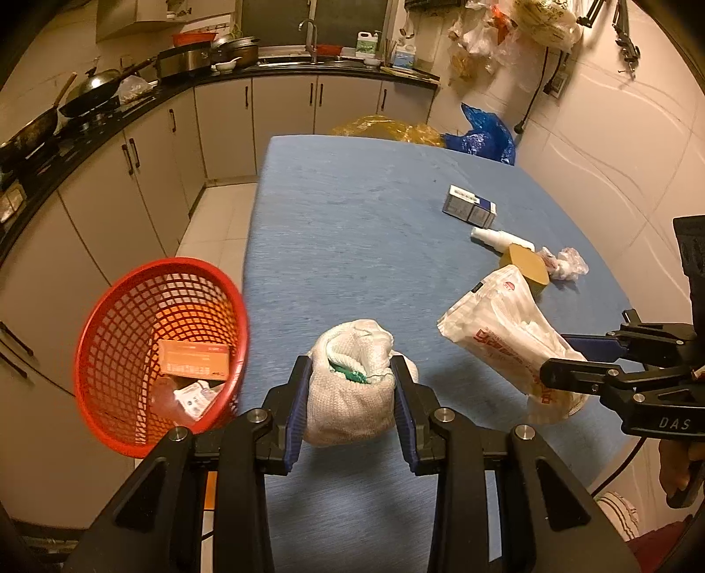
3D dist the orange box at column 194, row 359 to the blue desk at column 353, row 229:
25.8 centimeters
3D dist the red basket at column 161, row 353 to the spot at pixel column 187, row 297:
9.4 centimeters
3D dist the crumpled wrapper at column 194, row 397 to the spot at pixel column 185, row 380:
3.6 centimeters
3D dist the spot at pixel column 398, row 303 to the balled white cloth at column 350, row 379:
16.5 centimeters
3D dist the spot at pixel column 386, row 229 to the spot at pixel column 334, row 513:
30.4 centimeters
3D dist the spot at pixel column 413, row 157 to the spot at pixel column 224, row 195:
144.7 centimeters
